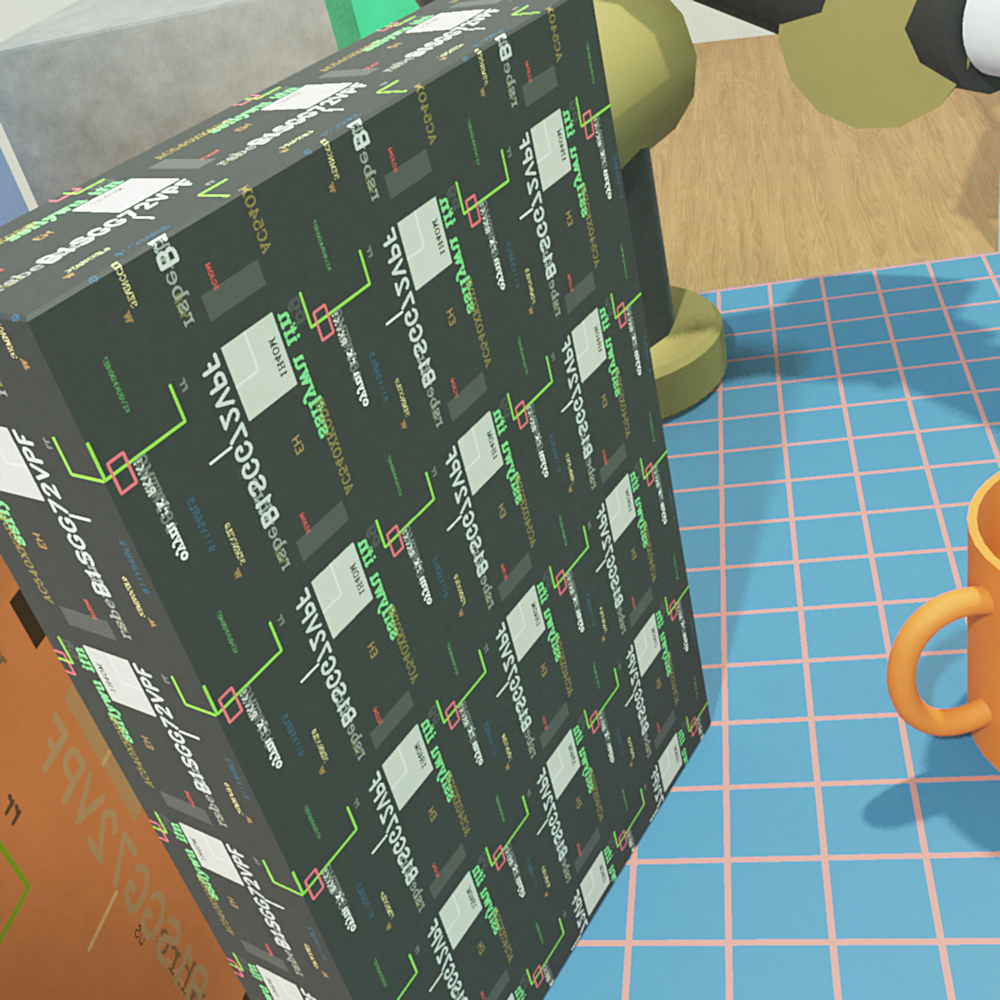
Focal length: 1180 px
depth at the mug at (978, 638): 17 inches
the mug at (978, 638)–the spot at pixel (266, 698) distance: 11 inches
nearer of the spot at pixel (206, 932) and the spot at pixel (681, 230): The spot at pixel (206, 932)
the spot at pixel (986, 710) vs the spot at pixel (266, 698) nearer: The spot at pixel (266, 698)
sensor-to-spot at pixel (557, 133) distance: 13 inches
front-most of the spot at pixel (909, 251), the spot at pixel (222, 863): The spot at pixel (222, 863)
